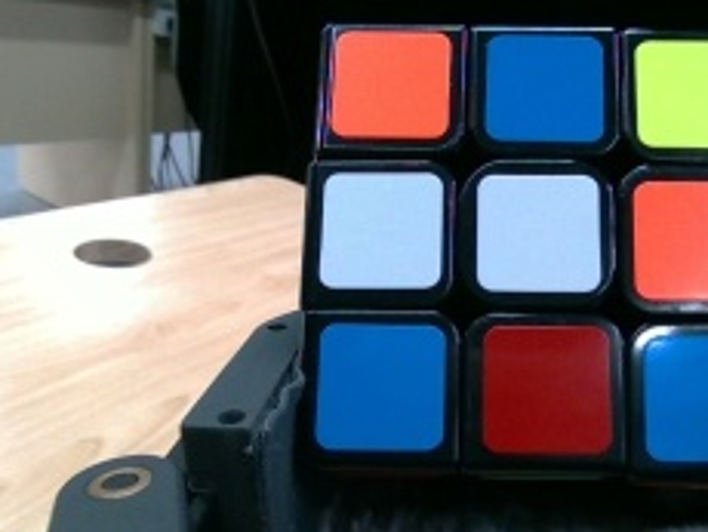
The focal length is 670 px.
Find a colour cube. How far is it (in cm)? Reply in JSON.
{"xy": [540, 275], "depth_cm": 8.6}
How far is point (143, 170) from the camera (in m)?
1.809
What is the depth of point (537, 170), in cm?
8.8
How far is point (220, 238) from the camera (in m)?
0.524
